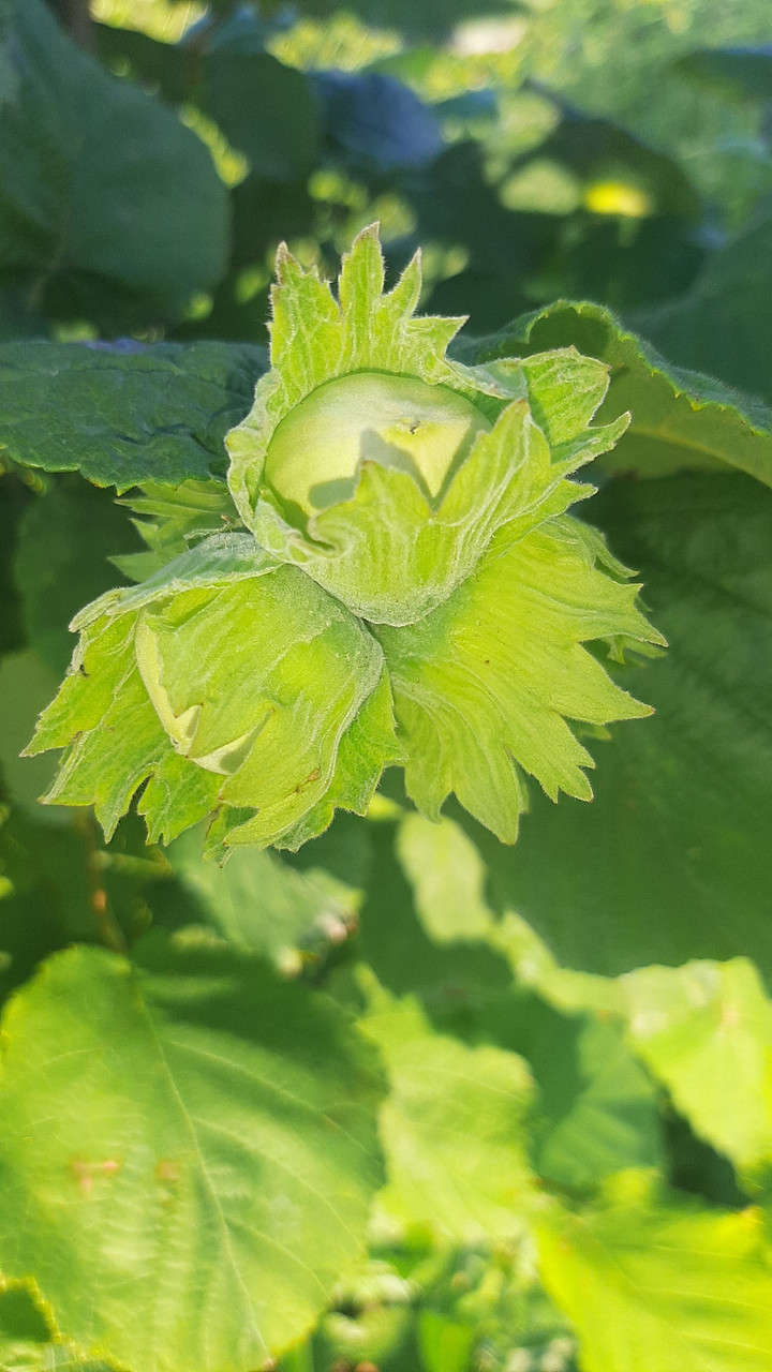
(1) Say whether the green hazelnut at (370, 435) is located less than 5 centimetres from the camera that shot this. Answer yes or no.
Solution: no
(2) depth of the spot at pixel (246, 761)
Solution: 11.3 centimetres
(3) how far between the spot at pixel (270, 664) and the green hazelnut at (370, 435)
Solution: 2.0 centimetres
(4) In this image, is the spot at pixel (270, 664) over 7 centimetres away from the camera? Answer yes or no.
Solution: yes
